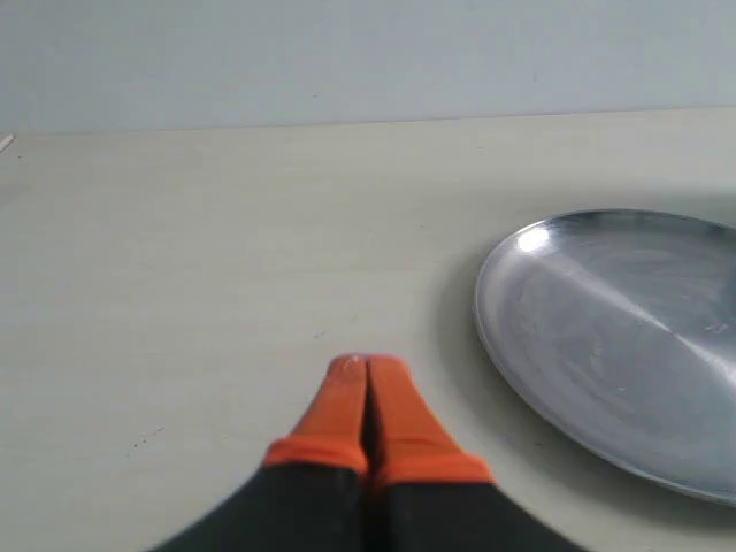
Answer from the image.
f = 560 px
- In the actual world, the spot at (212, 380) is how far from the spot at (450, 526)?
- 30.4 centimetres
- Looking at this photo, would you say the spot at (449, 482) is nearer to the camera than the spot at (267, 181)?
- yes
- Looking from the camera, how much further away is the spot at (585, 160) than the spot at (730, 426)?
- 26.3 centimetres
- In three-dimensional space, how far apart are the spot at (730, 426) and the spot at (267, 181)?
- 41.4 centimetres
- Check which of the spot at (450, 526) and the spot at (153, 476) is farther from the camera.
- the spot at (153, 476)
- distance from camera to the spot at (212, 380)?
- 34.6 centimetres
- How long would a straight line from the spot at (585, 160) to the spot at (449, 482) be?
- 55.7 centimetres
